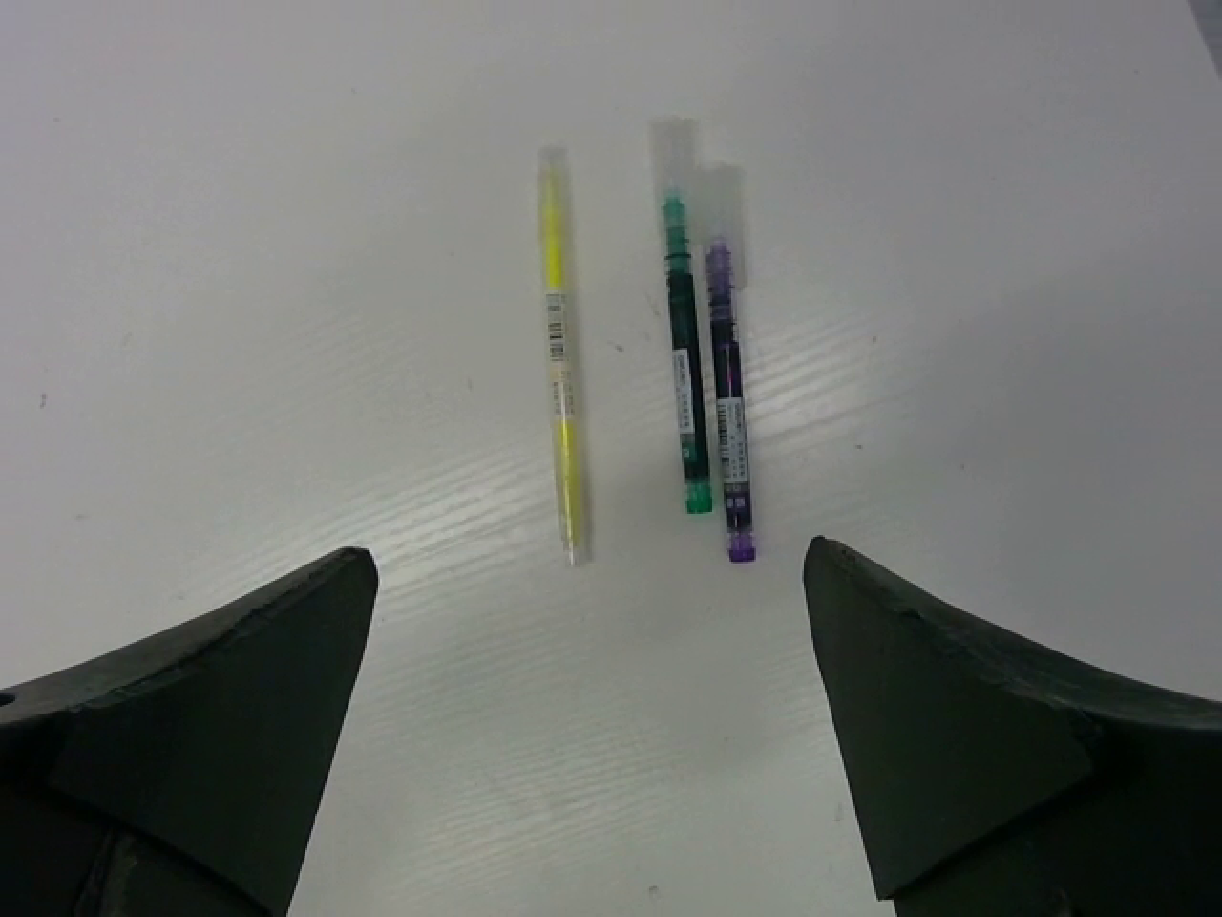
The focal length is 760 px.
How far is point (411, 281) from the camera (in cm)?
28.4
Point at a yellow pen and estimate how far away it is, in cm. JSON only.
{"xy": [554, 172], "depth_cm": 27.8}
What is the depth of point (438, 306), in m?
0.283
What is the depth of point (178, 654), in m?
0.091
